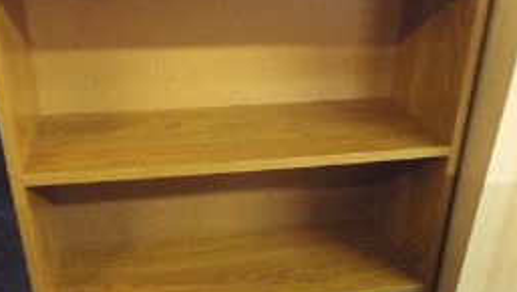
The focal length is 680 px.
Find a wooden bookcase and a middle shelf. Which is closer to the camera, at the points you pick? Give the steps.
Wooden bookcase: at (232, 182), depth ≈ 137.7 cm
Middle shelf: at (224, 139), depth ≈ 119.2 cm
Depths: 119.2 < 137.7
Closer to the camera: middle shelf
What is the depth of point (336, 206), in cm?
146.2
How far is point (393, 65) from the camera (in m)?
1.338
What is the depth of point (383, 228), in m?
1.456
